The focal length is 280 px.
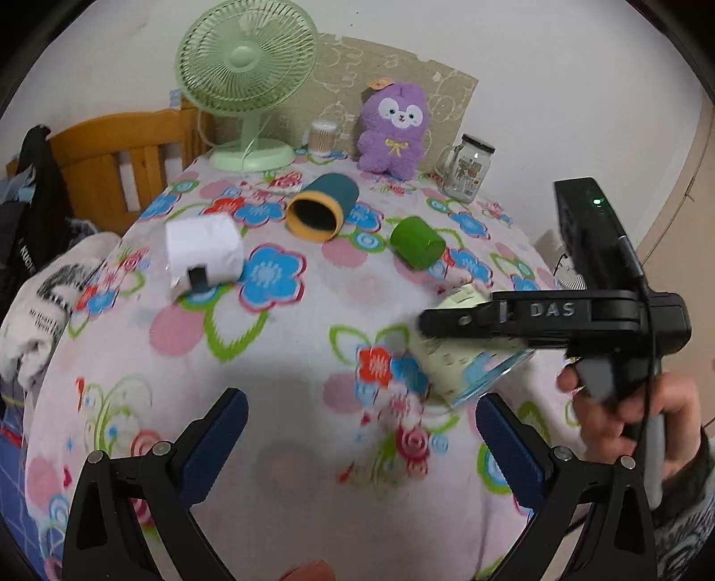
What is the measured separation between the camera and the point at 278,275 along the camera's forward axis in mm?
269

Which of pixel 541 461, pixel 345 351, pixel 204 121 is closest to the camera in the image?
pixel 541 461

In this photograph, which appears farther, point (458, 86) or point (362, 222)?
point (458, 86)

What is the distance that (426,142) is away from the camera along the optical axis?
0.55 metres

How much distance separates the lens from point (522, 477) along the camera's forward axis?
65mm

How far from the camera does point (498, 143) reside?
0.54 m

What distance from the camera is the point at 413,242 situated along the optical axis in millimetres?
299

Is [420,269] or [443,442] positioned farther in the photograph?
[420,269]

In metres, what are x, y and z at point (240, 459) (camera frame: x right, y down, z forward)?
(-0.081, 0.100, 0.154)

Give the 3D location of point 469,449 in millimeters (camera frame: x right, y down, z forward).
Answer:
(90, 113, 194)

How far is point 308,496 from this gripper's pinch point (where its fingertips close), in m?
0.10

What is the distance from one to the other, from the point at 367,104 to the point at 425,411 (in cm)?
54.8

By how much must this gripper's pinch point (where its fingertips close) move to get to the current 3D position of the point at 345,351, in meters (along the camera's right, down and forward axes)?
(-0.012, -0.001, 0.100)

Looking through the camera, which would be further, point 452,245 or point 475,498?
point 452,245

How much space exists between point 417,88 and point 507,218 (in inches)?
14.30

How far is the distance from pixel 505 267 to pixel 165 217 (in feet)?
1.67

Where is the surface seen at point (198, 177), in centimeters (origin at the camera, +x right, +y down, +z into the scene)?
(-28.0, -23.2, 37.5)

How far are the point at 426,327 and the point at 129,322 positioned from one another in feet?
0.84

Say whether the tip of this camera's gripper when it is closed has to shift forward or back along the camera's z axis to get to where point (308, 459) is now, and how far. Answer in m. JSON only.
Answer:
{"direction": "forward", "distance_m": 0.036}

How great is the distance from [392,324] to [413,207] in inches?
10.69

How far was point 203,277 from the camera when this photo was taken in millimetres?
206

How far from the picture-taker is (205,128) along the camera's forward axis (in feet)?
1.39

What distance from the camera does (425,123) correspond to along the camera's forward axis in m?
0.46

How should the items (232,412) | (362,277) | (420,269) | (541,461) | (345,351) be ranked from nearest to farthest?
1. (541,461)
2. (232,412)
3. (345,351)
4. (362,277)
5. (420,269)

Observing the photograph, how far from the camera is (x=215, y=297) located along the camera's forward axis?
233mm

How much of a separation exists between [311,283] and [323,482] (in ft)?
0.60

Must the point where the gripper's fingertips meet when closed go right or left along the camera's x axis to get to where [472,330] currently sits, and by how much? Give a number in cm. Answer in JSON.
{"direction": "right", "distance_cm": 6.1}
